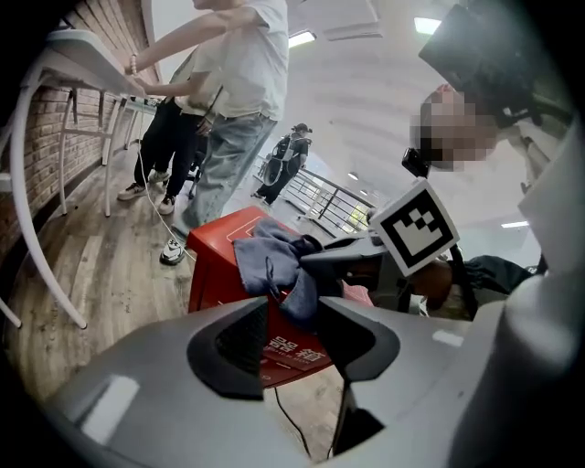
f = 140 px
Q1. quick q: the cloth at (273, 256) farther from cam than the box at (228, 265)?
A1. yes

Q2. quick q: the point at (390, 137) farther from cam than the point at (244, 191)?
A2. yes

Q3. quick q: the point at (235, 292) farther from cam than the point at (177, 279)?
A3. no

